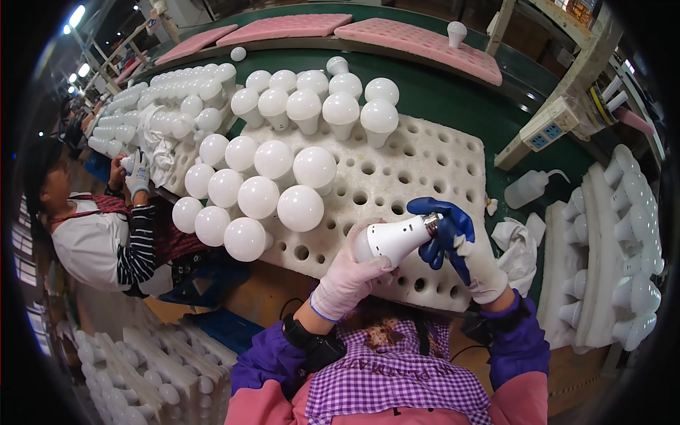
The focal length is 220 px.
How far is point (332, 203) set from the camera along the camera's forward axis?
377mm

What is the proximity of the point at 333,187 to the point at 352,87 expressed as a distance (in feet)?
0.641

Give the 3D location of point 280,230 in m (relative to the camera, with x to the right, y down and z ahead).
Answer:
(-0.113, 0.038, 0.366)

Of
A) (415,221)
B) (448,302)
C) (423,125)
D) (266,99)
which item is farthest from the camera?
(423,125)

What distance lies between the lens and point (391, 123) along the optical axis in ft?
1.117

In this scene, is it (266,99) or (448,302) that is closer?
(448,302)

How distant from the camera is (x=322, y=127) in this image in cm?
42.8

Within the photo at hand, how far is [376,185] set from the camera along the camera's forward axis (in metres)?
0.380

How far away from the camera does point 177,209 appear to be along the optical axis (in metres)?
0.301

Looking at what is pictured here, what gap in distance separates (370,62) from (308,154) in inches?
19.88

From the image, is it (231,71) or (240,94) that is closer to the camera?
(240,94)

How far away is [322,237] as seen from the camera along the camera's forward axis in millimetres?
359

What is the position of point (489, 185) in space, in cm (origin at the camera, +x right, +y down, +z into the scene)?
(36.1, -5.8, 45.2)

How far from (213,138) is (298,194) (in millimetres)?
229

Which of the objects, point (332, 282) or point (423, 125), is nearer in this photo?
point (332, 282)

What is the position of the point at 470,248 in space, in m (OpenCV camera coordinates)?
(0.139, 0.043, 0.210)

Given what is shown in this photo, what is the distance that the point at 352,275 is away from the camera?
251mm

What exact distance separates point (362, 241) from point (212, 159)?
0.310m

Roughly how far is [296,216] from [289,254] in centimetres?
9.7

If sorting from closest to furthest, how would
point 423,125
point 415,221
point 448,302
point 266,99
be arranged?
1. point 415,221
2. point 448,302
3. point 266,99
4. point 423,125

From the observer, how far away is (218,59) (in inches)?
31.62

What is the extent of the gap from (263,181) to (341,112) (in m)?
0.174

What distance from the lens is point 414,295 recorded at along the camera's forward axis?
0.323m
